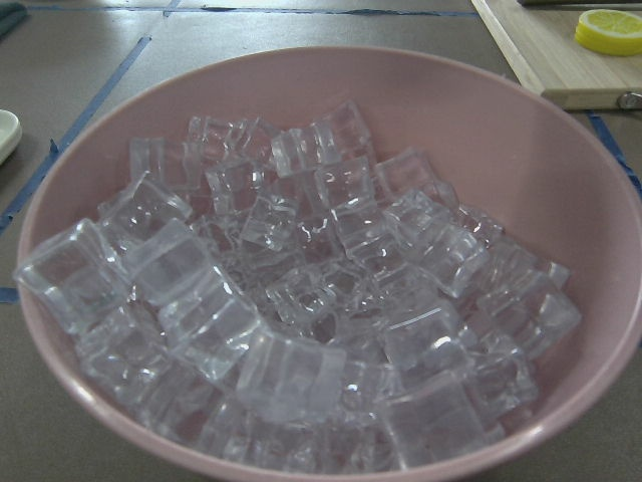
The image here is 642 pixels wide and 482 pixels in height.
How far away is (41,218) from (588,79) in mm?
386

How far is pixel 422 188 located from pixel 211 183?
100mm

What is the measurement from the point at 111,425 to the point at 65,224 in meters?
0.088

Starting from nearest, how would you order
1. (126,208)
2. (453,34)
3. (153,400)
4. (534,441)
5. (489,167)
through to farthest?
(534,441) → (153,400) → (126,208) → (489,167) → (453,34)

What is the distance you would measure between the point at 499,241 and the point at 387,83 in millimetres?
94

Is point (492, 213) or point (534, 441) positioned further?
point (492, 213)

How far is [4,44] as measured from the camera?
471mm

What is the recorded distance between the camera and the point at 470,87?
0.215m

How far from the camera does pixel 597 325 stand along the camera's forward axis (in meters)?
0.151

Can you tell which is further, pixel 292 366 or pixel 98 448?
pixel 98 448

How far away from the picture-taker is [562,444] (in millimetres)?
192

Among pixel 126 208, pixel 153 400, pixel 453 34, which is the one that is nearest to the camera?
pixel 153 400

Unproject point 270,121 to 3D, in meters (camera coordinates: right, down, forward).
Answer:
(-0.026, -0.061, 0.234)

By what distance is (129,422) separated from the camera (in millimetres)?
106

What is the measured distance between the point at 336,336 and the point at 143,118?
12.2cm

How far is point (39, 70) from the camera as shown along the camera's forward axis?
42.8cm

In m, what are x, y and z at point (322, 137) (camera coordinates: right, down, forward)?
(0.000, -0.052, 0.227)

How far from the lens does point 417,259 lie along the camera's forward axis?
0.643 feet

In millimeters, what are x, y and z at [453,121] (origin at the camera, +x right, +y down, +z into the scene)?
(63, -59, 223)

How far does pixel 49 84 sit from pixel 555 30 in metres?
0.458

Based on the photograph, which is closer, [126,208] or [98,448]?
[126,208]

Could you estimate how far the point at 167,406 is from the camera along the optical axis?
13.2cm

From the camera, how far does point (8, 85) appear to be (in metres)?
0.411
